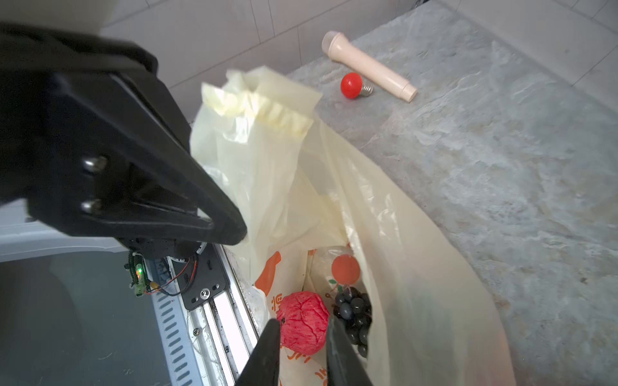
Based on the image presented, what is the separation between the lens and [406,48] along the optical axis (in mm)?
505

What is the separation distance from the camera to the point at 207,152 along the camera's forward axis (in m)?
0.089

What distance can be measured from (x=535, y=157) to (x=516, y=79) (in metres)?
0.175

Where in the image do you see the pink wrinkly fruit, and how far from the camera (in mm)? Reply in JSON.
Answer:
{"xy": [303, 337], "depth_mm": 256}

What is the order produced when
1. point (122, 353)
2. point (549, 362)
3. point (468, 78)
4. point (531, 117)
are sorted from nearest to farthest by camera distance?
point (549, 362)
point (122, 353)
point (531, 117)
point (468, 78)

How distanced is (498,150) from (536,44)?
0.253m

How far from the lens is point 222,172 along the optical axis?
3.63 inches

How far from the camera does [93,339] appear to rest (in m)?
0.332

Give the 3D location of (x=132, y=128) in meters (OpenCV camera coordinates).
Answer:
(-0.061, -0.025, 0.078)

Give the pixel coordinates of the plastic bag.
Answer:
(285, 167)

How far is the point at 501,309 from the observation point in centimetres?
30.2

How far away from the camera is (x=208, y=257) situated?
0.358m

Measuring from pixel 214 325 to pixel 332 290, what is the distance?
183 mm

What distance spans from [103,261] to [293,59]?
57.6 centimetres

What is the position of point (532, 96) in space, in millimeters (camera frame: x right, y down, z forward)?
(455, -195, 425)

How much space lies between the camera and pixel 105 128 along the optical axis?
76mm

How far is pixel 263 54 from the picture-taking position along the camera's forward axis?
513 mm

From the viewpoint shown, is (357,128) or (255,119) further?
(357,128)
